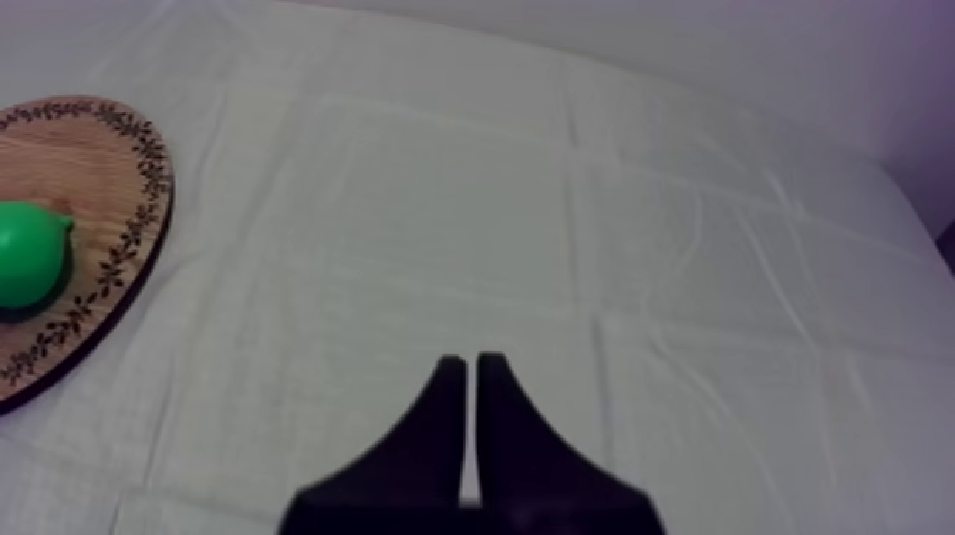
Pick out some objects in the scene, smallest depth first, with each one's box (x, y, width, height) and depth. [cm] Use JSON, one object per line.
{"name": "green balloon", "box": [0, 202, 72, 107], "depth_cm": 24.0}
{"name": "round wooden board", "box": [0, 97, 173, 316], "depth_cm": 34.2}
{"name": "white tablecloth", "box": [0, 0, 955, 535], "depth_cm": 38.7}

